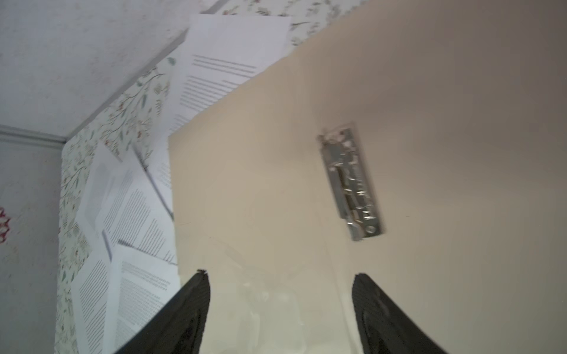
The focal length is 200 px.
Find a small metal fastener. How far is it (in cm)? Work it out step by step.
Location: (351, 183)
Endpoints: (334, 130), (366, 237)
Size in the image = sqrt((366 - 334)^2 + (237 - 130)^2) = 112 px
Physical size: about 10.1 cm
Distance from the camera = focal length * physical size / size in the image = 200 * 10.1 / 112 = 18.0 cm
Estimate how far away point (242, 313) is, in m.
0.237
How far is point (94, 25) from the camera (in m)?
0.351
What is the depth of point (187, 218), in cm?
30.0
